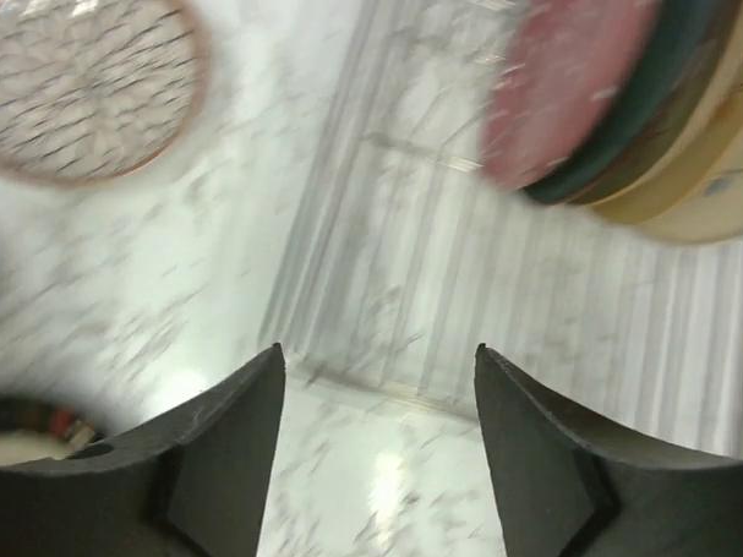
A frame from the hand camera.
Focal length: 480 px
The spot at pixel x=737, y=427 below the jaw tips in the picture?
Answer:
Yes.
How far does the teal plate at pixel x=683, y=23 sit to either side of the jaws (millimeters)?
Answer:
Right by 158 millimeters.
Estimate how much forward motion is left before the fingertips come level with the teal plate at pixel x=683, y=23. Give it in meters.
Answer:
0.185 meters.
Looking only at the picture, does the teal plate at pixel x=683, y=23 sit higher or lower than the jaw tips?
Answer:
Higher.
